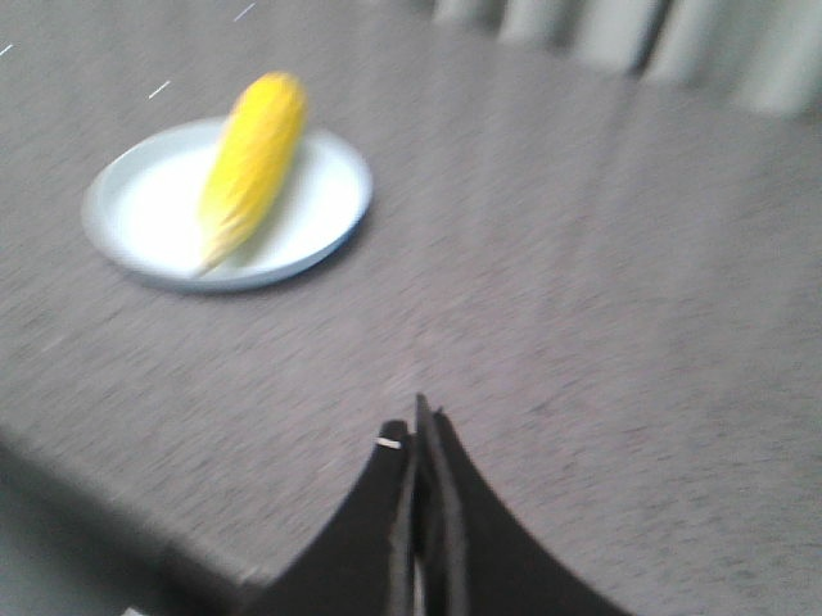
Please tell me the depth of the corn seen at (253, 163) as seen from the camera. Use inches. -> Roughly 17in.
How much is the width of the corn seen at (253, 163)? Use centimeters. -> Looks like 5cm.
